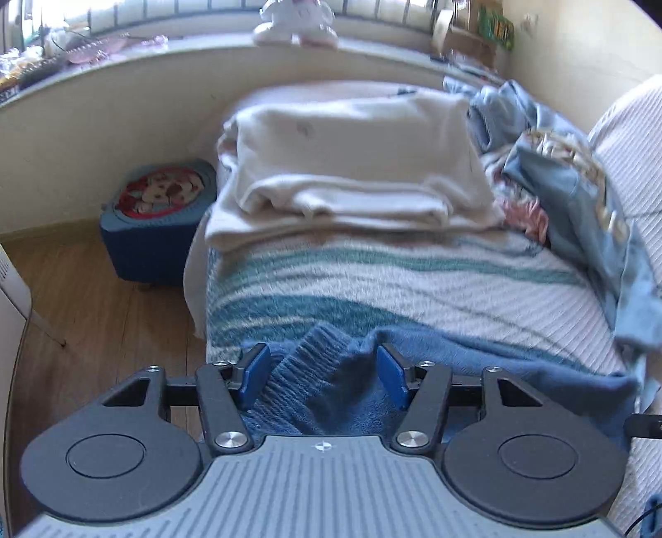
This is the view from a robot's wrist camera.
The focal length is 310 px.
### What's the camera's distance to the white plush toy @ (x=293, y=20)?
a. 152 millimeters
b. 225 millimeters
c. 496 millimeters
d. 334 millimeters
c

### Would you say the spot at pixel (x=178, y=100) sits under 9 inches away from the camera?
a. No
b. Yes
a

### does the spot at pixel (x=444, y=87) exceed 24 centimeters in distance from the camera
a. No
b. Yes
b

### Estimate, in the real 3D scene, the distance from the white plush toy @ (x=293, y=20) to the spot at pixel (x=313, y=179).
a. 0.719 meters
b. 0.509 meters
b

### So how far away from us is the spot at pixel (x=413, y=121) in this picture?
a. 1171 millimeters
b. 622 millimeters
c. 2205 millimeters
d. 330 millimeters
d

